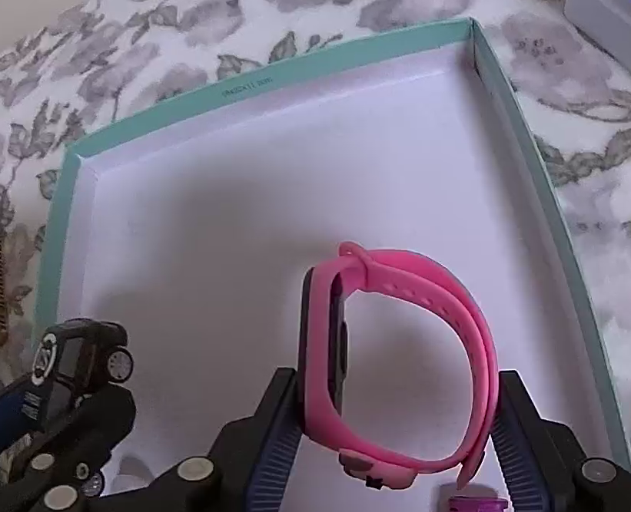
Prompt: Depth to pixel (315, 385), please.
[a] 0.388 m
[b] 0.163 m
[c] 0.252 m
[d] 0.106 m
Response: [d]

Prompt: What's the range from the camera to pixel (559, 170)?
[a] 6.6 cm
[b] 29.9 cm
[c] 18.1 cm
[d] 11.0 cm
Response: [c]

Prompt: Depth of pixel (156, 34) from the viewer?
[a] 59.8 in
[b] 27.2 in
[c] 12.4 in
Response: [c]

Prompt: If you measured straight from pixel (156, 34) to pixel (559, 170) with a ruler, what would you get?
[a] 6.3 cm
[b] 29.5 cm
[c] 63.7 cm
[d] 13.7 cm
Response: [b]

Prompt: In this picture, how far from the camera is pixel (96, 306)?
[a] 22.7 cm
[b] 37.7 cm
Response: [a]

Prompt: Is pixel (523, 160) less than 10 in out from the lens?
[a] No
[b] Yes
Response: [b]

